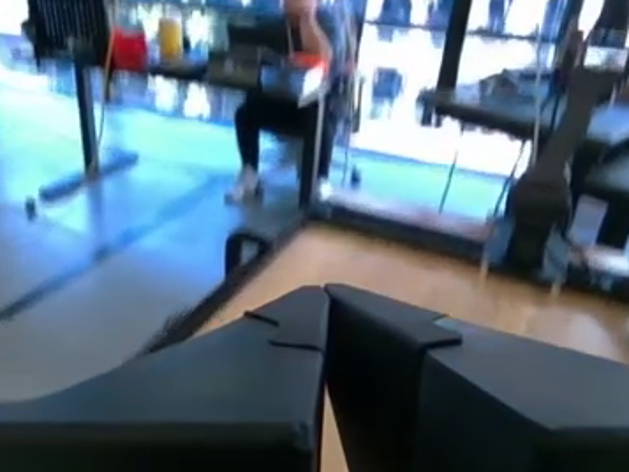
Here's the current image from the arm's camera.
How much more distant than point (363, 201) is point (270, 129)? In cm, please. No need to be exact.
approx. 175 centimetres
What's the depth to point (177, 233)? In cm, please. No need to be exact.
approx. 275 centimetres
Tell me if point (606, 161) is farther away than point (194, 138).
no
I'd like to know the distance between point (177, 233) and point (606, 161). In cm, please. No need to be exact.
approx. 200 centimetres
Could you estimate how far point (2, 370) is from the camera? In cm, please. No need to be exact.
approx. 179 centimetres
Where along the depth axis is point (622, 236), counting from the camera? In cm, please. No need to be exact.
approx. 127 centimetres
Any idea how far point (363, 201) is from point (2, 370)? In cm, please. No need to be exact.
approx. 140 centimetres
